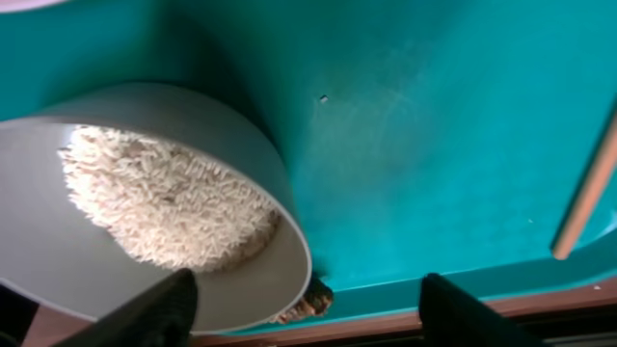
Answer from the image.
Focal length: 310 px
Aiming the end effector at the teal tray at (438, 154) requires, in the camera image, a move up.
